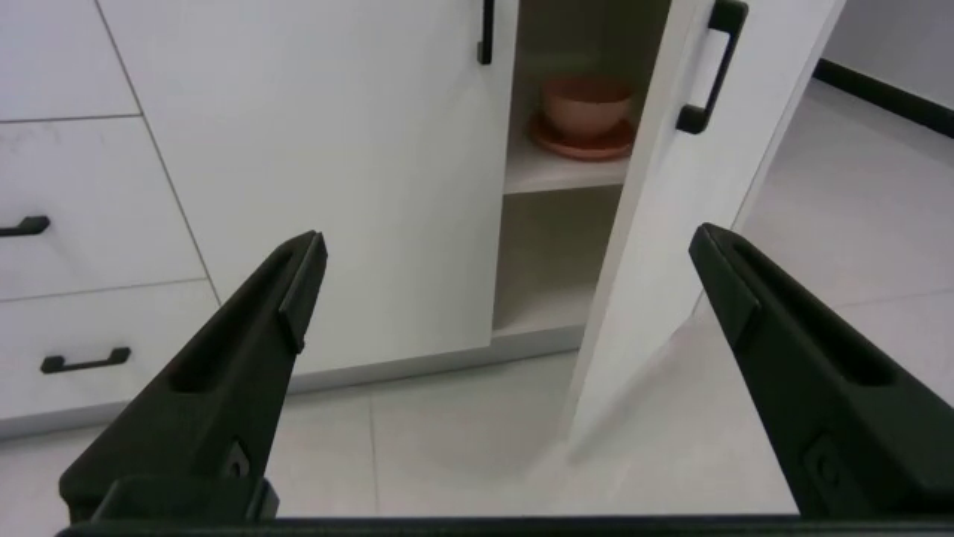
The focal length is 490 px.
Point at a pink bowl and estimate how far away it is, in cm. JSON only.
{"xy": [574, 117], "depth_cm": 70.5}
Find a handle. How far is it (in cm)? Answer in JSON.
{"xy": [54, 363], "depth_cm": 64.0}
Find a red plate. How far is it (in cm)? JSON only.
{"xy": [611, 146], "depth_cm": 72.0}
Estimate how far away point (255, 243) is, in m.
0.598
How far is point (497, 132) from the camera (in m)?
0.574
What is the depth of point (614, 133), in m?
0.746
